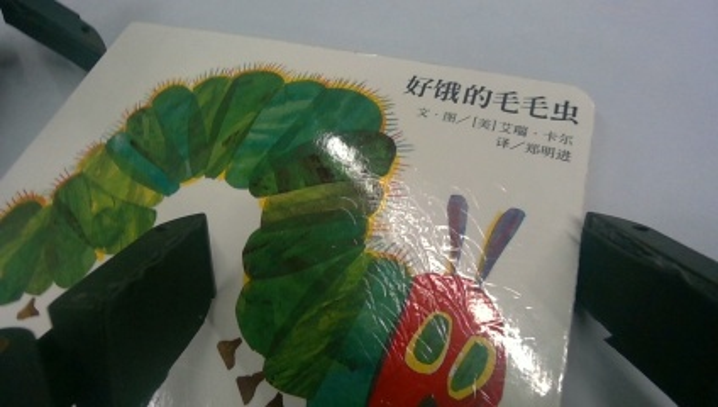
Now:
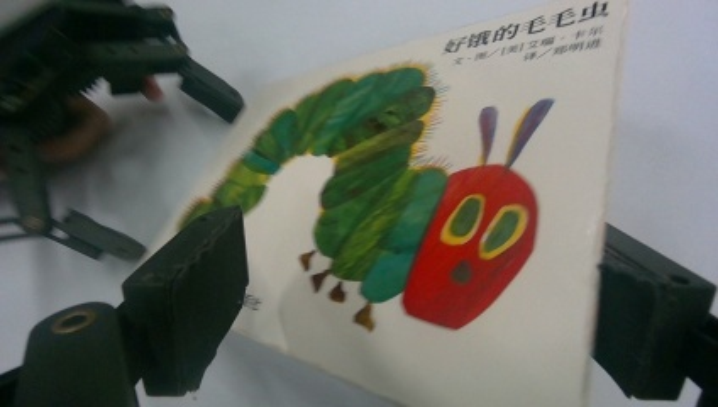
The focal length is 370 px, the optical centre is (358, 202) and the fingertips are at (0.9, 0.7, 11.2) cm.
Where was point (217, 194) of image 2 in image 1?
[62, 195]
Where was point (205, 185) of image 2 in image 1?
[43, 174]
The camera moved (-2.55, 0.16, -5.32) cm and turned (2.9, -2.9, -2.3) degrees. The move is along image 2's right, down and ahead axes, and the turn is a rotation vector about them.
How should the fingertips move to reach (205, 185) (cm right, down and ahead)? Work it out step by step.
In image 1: (43, 174)
Lens distortion: small
Without the rotation = (43, 174) rotated by (-2.9, 2.9, 2.3) degrees = (76, 182)
Shift in x = 76 - 205 = -129 px
Pixels from centre = 76 - 358 = -282 px
Depth = (focal length · move right - pixels from centre · move ahead) / shift = (370 · (-2.55) - (-282) · (-5.32)) / (-129) = (-943.5 - 1500.24) / (-129) = -2443.74 / (-129) = 18.9 cm
Right of the camera = (x - centre x) · depth / focal length = (205 - 358) · 18.9 / 370 = -7.8 cm
Down from the camera = (y - centre y) · depth / focal length = (185 - 202) · 18.9 / 370 = -0.9 cm
Offset = (right, down, depth) - fingertips = (-7.8, -0.9, 18.9) - (0.9, 0.7, 11.2) = (-8.7, -1.6, 7.7) cm
Between the fingers? no
